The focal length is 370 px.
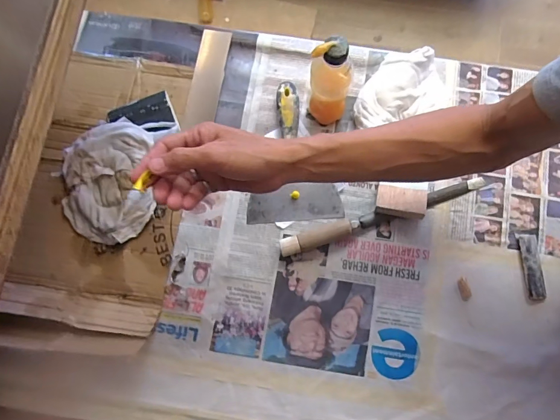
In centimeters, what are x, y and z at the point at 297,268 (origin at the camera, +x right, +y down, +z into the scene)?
(2.7, 8.6, 53.4)

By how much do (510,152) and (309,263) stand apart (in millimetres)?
296

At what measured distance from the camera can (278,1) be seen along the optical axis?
156.1 centimetres

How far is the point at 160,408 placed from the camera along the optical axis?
0.528m

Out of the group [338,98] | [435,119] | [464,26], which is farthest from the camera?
[464,26]

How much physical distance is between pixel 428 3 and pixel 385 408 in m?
1.651

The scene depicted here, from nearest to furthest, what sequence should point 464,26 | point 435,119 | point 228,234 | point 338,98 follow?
point 435,119
point 338,98
point 228,234
point 464,26

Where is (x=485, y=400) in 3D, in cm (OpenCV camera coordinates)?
(28.4, 26.4, 48.2)

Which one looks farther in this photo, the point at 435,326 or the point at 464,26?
the point at 464,26

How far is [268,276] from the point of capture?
1.765 ft

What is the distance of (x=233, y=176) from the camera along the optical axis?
35.1cm

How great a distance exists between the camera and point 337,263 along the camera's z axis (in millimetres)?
533

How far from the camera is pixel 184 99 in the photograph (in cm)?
59.0

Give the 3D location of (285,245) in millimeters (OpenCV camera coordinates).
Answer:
(8, 51, 516)

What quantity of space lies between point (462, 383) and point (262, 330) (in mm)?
289

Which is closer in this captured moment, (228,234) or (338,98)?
(338,98)

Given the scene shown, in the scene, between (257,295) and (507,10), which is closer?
(257,295)

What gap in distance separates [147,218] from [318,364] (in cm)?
32.4

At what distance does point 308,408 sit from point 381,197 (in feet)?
1.023

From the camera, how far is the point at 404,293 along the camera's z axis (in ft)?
1.682

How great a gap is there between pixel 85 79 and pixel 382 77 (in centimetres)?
46.6

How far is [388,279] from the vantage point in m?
0.518

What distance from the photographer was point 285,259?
53.6 centimetres
